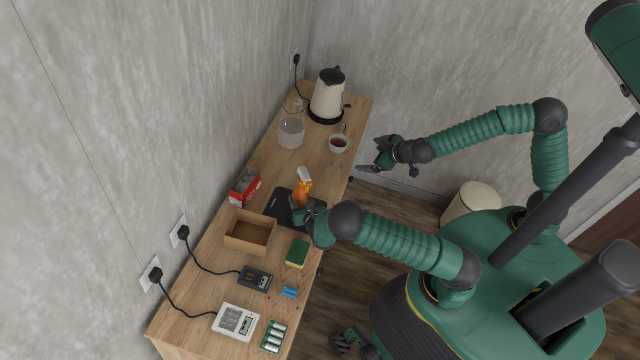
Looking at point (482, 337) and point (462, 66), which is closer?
point (482, 337)

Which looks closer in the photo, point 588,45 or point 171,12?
point 171,12

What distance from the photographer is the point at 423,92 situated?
205.9cm

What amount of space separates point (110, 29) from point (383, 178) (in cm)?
214.1

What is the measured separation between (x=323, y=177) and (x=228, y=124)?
0.475m

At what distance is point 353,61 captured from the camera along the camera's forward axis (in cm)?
204.9

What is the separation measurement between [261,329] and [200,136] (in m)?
0.616

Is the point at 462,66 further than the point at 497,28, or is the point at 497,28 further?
the point at 462,66

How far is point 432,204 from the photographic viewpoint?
8.625 feet

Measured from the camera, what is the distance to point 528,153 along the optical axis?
84.29 inches

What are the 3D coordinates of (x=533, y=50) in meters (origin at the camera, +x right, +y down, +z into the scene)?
(0.978, -0.593, 1.737)

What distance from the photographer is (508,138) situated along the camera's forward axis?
2.109 meters

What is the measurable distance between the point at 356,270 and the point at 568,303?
142.2 centimetres

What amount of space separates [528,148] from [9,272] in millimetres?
2269

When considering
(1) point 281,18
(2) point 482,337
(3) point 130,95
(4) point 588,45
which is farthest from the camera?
(4) point 588,45

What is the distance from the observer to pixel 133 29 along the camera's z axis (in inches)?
27.32

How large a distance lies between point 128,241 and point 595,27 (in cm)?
108.6

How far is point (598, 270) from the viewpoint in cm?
78.7

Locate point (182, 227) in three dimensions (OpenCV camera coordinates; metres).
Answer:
(-0.418, 0.144, 1.153)

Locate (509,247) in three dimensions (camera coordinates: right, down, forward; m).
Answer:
(0.506, 0.180, 1.012)

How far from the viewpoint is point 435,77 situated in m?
1.975

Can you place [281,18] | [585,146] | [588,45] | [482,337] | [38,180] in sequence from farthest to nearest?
[585,146] > [588,45] > [281,18] > [482,337] > [38,180]

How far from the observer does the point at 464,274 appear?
0.895 meters
